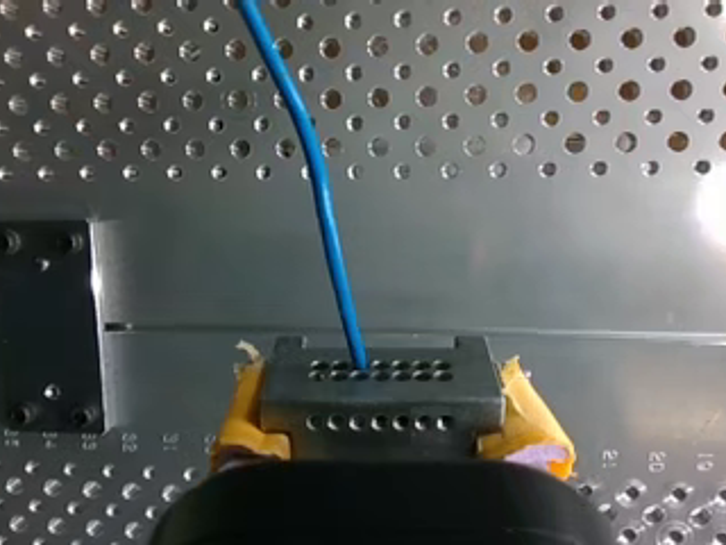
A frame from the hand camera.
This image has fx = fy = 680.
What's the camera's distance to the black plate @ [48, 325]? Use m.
0.316 metres

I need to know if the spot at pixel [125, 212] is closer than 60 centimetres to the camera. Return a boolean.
true

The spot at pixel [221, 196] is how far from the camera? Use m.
0.301 metres

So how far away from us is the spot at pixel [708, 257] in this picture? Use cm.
28.0 centimetres

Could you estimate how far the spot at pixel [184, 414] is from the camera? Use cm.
31.8 centimetres

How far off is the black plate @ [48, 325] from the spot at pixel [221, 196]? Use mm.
101 millimetres

